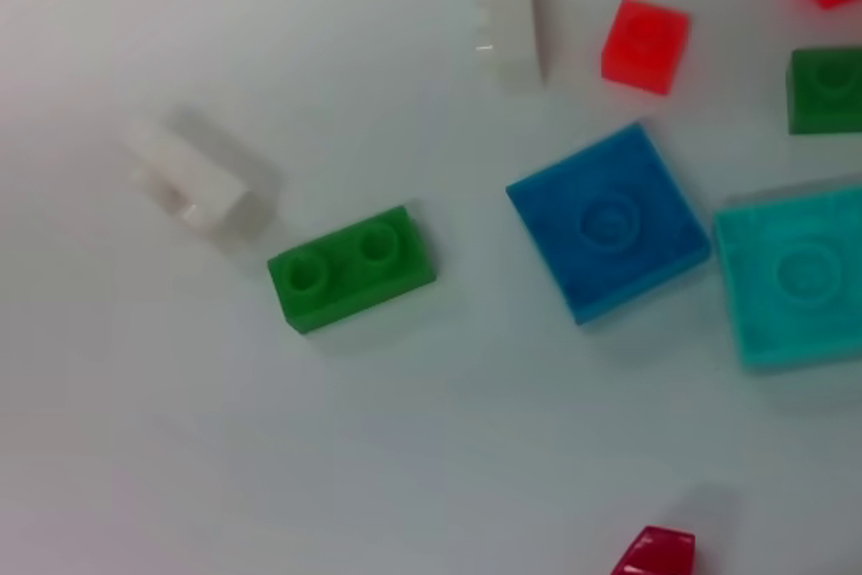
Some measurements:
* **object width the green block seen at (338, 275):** 1.7cm
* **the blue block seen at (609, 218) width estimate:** 3.2cm
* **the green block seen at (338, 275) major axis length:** 3.2cm
